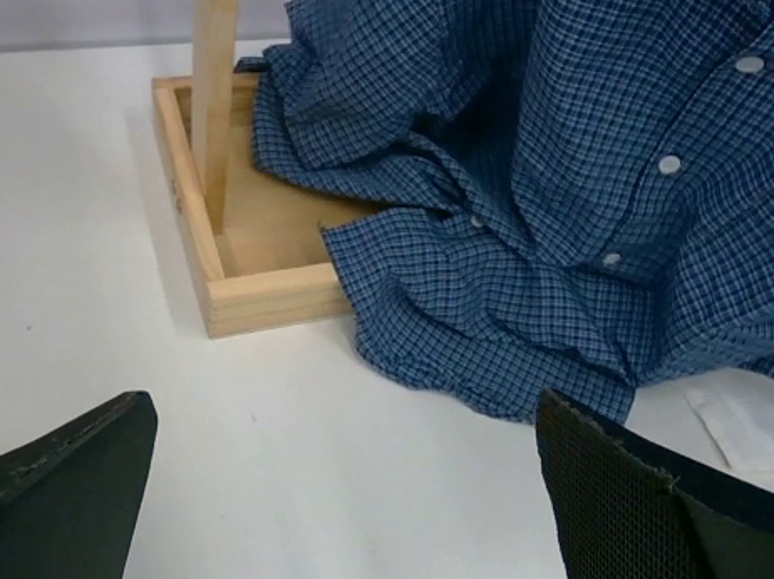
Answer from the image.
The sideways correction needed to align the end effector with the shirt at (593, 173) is 163 mm right.
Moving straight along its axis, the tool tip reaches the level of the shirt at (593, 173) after 262 mm.
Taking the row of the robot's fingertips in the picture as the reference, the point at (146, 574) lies below it.
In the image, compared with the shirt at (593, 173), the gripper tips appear lower.
